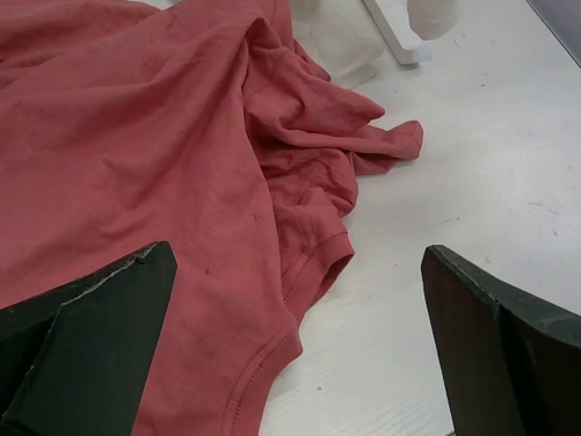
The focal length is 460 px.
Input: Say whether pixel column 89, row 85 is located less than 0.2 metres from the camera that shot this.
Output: no
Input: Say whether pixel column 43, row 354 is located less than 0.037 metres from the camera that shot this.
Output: no
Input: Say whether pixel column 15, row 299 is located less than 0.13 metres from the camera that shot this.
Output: no
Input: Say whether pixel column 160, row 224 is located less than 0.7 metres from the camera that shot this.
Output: yes
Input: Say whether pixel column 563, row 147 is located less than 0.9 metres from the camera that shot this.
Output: yes
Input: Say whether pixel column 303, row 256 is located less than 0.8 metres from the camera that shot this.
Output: yes
